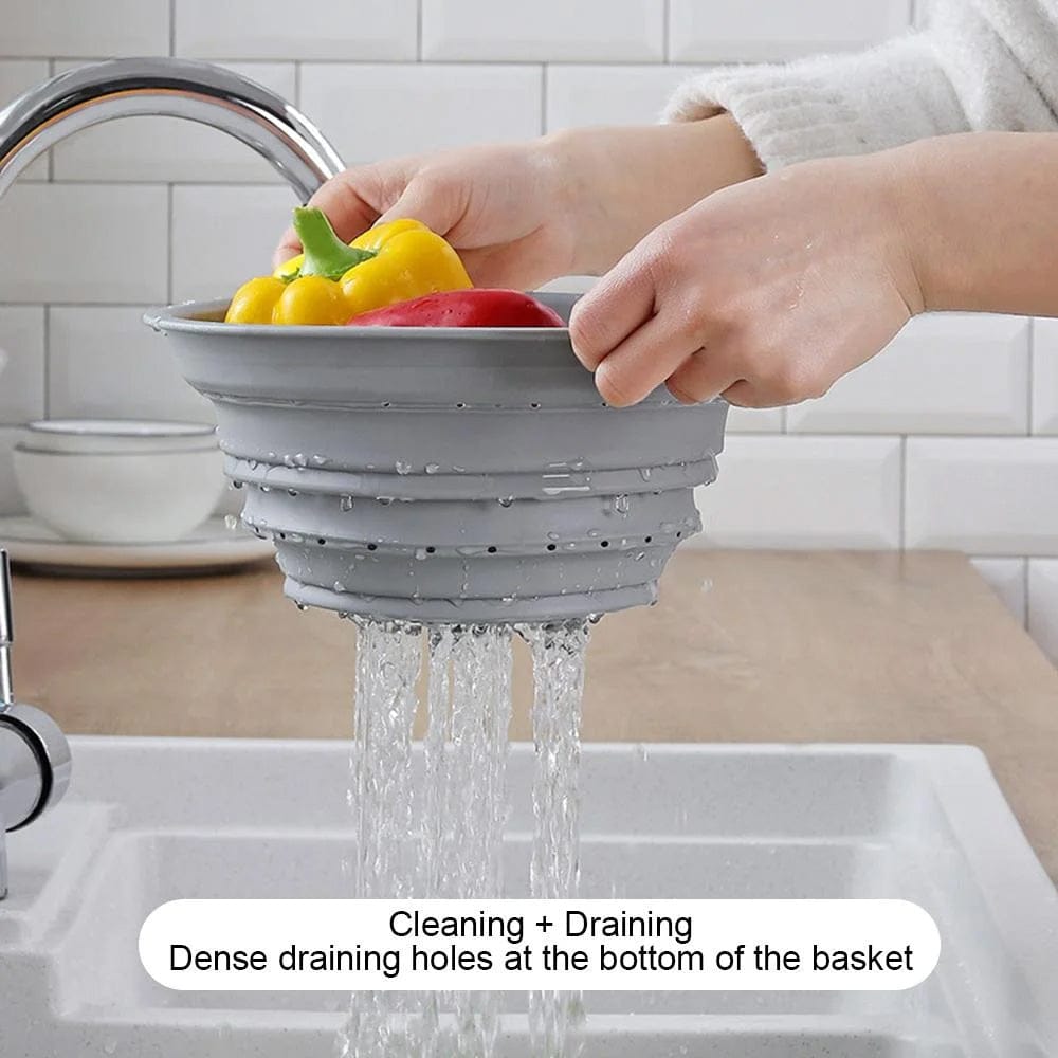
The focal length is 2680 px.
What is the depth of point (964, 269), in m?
1.052
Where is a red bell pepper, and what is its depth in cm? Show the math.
Pixel: (464, 311)
Edge pixels: (350, 320), (553, 309)
Span in the image = √((553 - 350)² + (320 - 309)²) = 203 px
Real span ≈ 7.5 cm
Depth = focal length × real span / span in the image = 2680 × 7.5 / 203 = 99.0 cm
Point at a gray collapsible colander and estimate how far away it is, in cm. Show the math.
Pixel: (445, 464)
Edge pixels: (149, 321), (695, 524)
Span in the image = √((695 - 149)² + (524 - 321)²) = 583 px
Real span ≈ 21.1 cm
Depth = focal length × real span / span in the image = 2680 × 21.1 / 583 = 97.0 cm
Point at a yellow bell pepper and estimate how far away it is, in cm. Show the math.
Pixel: (349, 274)
Edge pixels: (229, 306), (455, 253)
Span in the image = √((455 - 229)² + (306 - 253)²) = 232 px
Real span ≈ 9.3 cm
Depth = focal length × real span / span in the image = 2680 × 9.3 / 232 = 107.4 cm
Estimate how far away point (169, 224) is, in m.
2.158
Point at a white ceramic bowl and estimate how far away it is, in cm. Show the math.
Pixel: (121, 491)
Edge pixels: (21, 491), (220, 493)
Span in the image = √((220 - 21)² + (493 - 491)²) = 199 px
Real span ≈ 14.6 cm
Depth = focal length × real span / span in the image = 2680 × 14.6 / 199 = 196.6 cm
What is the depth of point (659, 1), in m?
2.124
